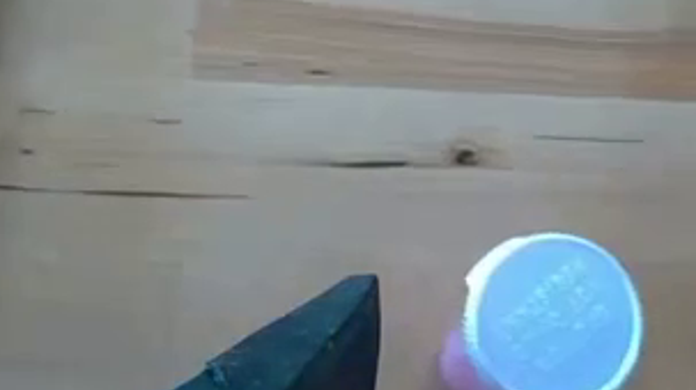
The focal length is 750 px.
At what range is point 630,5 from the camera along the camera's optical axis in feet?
0.621

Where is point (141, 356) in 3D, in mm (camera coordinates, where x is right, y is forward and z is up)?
(-41, 165, -33)

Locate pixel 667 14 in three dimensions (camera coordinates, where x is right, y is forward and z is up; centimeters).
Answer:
(8.6, 18.8, 4.9)

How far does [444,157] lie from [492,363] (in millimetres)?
81

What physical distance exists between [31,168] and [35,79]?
22mm

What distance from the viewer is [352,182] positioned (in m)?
0.176

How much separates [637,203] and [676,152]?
18 millimetres

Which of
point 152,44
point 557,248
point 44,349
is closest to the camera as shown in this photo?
point 557,248

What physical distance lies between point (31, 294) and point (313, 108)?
0.071 m

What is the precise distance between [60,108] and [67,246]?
32 millimetres

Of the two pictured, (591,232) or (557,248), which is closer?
(557,248)

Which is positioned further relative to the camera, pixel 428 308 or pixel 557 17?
pixel 557 17

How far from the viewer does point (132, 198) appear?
0.176m

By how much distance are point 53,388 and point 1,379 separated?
1.0 cm

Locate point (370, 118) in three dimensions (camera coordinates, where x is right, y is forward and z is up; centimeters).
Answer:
(0.6, 18.1, 1.9)

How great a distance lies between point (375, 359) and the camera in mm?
103

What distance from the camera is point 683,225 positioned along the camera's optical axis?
171 mm

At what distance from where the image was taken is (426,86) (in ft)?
0.601

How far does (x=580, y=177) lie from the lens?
17.5 centimetres

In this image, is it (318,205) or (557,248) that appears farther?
(318,205)

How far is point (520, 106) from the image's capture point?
0.594 ft

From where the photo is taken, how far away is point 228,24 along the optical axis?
0.189m

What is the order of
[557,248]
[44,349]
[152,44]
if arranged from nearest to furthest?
[557,248], [44,349], [152,44]
